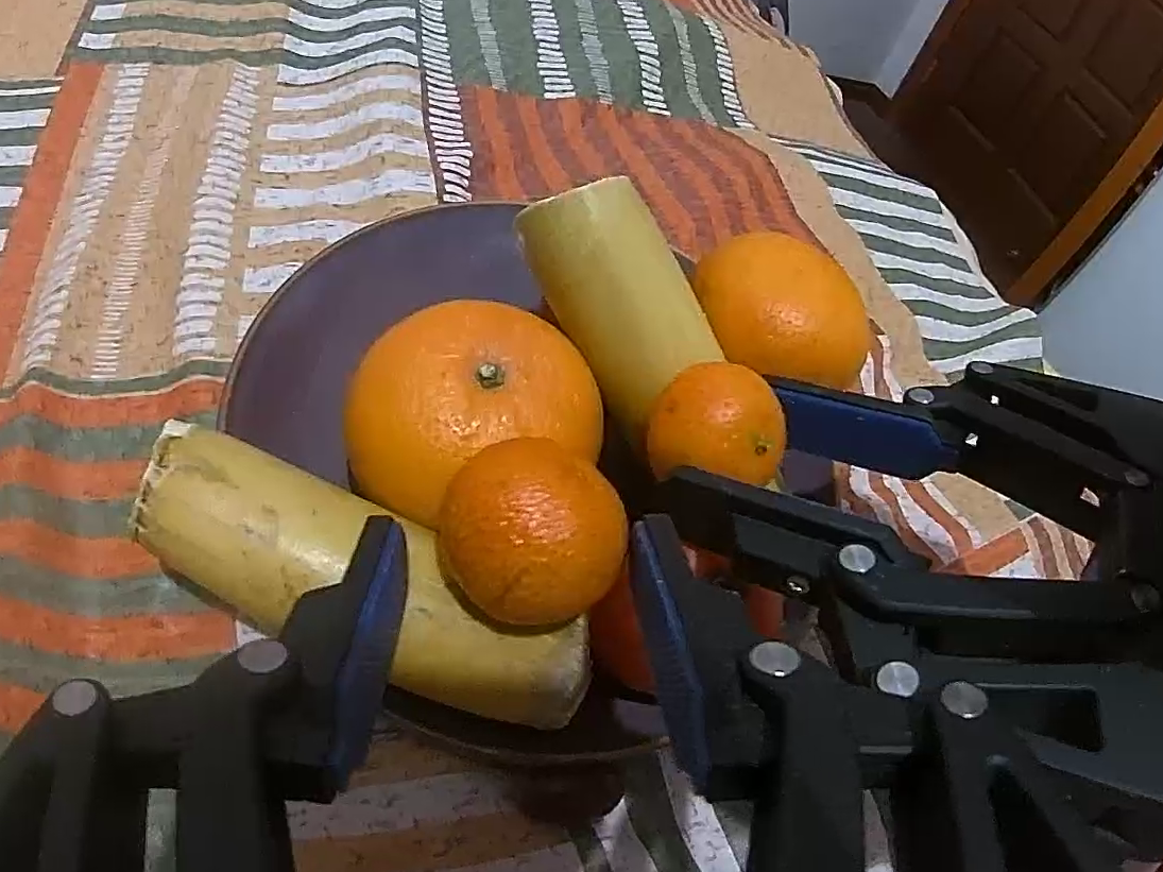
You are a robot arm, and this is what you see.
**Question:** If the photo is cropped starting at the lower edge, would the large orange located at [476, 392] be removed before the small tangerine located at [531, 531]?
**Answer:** No

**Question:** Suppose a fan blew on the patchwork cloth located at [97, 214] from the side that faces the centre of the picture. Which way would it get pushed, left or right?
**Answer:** Left

